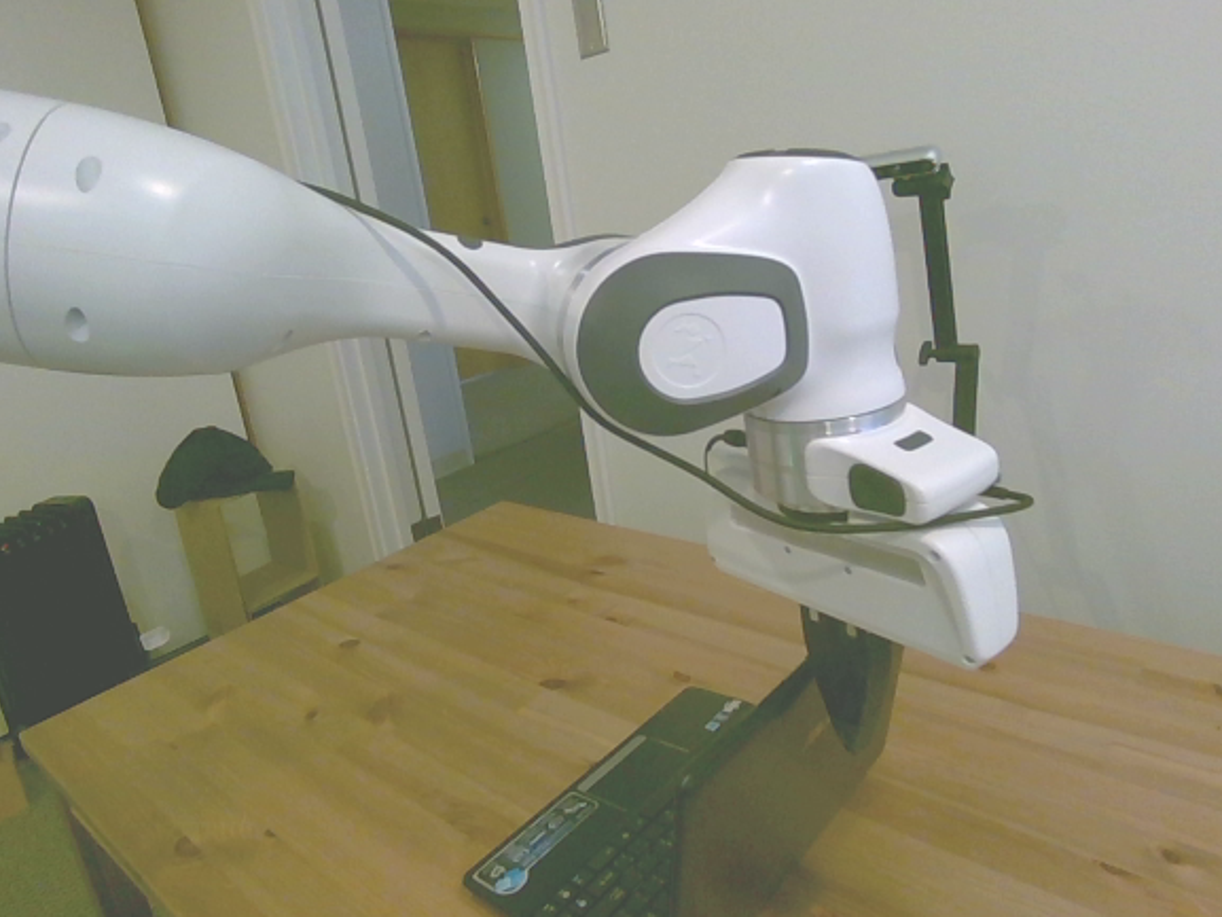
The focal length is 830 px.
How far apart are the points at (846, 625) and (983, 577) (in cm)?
10.4
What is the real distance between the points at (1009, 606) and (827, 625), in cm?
11.3
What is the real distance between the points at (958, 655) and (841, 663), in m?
0.092
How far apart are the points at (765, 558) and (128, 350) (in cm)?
34.5
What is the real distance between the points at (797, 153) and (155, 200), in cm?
26.8
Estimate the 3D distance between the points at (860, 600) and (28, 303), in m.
0.394
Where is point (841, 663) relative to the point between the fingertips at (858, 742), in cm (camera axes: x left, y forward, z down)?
1.6, -2.2, -5.4
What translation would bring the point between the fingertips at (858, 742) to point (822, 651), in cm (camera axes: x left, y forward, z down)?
2.4, -1.2, -5.8
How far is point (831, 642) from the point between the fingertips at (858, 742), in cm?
7.2
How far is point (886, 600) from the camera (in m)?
0.425
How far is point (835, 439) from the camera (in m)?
0.408
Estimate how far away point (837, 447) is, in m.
0.403
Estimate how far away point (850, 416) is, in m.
0.406
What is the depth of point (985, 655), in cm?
38.6
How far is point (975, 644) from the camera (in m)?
0.385
